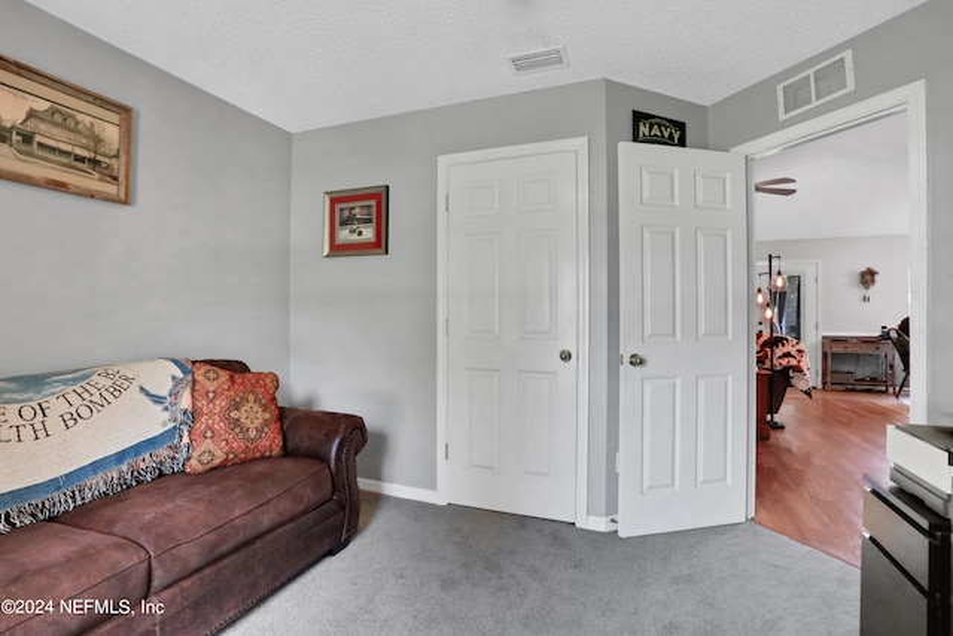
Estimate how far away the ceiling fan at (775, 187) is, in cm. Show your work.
Edges: (754, 186), (795, 186)
Real size ~ 39.3 cm
Apparent size = 795 - 754 = 41 px
Focal length ~ 440 px
Distance from the camera = focal length * real size / apparent size = 440 * 39.3 / 41 = 421.8 cm
